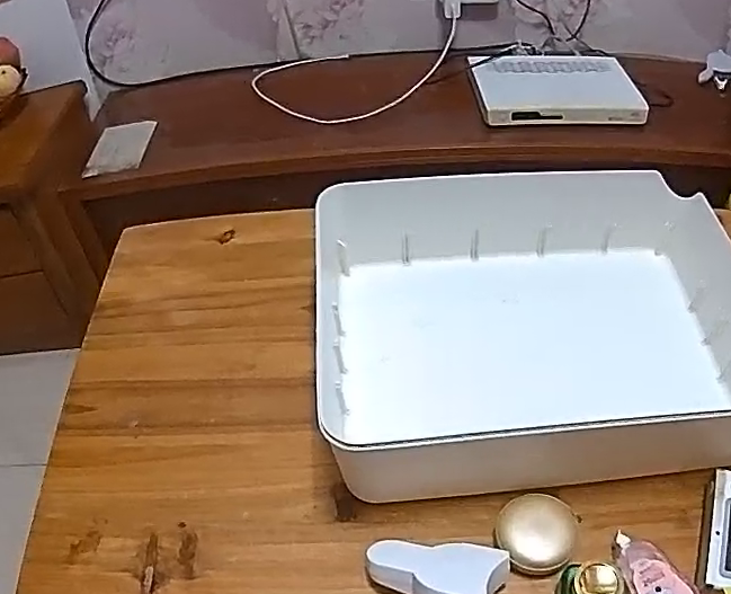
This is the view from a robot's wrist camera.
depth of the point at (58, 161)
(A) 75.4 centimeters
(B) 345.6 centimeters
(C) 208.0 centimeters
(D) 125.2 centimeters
(D) 125.2 centimeters

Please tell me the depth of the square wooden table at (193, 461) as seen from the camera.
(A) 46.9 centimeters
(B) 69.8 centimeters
(A) 46.9 centimeters

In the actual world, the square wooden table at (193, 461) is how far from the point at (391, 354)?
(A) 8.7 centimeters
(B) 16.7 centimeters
(B) 16.7 centimeters

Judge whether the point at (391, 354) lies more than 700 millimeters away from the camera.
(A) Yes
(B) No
(B) No

